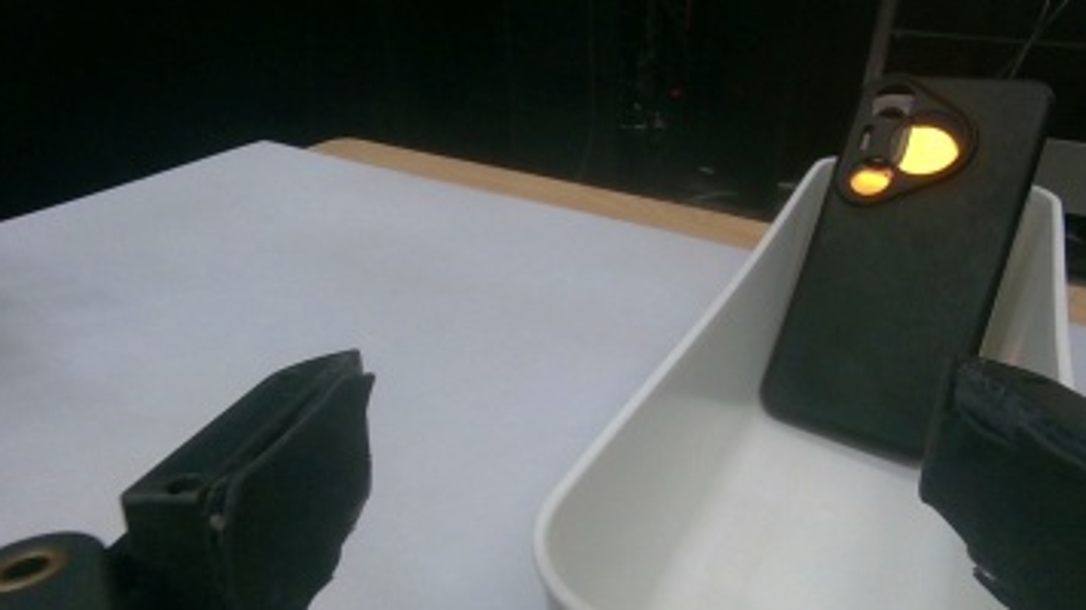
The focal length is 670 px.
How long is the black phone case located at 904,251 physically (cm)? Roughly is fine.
Maybe 16 cm.
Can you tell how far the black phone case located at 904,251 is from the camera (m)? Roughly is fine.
Somewhere near 0.28 m.
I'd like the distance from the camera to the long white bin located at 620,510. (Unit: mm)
The depth is 172 mm.
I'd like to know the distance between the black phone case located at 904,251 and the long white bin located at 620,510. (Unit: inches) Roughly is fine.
My estimate is 7 in.
